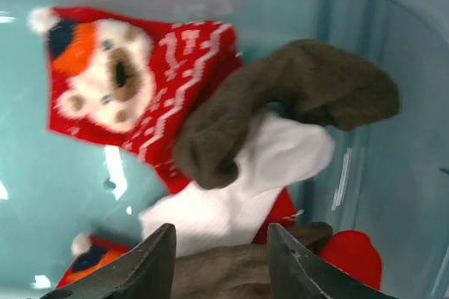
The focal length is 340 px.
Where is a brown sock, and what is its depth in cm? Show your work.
Pixel: (327, 86)
Edge pixels: (173, 149), (374, 65)
Size in pixels = sqrt((374 - 173)^2 + (149 - 65)^2) = 218 px
Physical size ≈ 10.2 cm
Depth = focal length * physical size / size in pixels = 340 * 10.2 / 218 = 15.9 cm
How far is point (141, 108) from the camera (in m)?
0.186
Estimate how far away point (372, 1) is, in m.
0.179
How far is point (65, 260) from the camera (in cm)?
24.1
